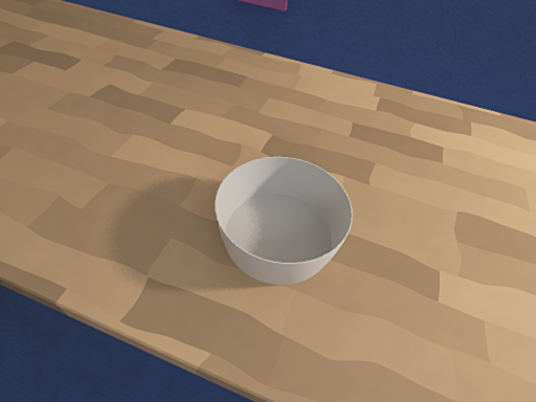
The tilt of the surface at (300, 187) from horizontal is 80°.
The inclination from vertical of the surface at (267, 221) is 90°.
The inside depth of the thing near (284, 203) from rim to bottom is 58 mm.
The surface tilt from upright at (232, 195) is 9°.
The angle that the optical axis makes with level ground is 50°.
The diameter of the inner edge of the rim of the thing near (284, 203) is 145 mm.
